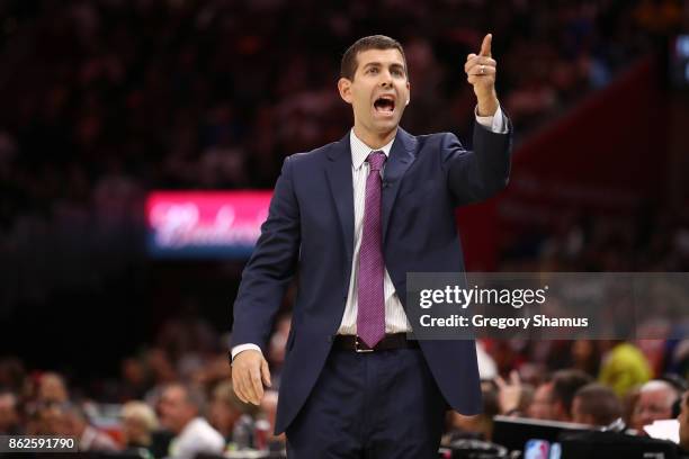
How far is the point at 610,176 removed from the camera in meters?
30.8

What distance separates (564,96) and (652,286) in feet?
69.0

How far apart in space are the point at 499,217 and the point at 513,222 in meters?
0.56

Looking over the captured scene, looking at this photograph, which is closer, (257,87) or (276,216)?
(276,216)

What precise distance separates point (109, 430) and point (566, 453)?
10200 millimetres

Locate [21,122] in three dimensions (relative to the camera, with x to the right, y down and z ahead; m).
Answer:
(-3.83, -1.28, 34.72)

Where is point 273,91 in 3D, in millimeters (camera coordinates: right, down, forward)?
(-837, -1614, 34219)

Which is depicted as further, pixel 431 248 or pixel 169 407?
pixel 169 407

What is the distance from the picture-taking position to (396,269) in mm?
8320

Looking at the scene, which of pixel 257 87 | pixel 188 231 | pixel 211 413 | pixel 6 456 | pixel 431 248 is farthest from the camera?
pixel 257 87

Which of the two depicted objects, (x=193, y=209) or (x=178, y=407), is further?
(x=193, y=209)

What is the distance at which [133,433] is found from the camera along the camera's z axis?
18719 millimetres

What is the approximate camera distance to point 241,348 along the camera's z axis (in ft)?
27.2

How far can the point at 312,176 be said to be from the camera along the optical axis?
8.70 metres

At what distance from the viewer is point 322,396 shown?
324 inches

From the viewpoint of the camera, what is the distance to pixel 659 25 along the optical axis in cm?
3200

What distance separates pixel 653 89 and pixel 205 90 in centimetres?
612

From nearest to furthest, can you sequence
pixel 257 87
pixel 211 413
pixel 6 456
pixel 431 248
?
pixel 431 248 < pixel 6 456 < pixel 211 413 < pixel 257 87

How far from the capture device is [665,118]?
31.7 m

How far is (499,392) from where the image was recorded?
46.6 ft

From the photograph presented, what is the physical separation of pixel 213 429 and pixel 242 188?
41.7ft

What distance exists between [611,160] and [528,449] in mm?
18934

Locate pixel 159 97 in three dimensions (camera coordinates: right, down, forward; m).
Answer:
(-2.21, -1.58, 34.87)
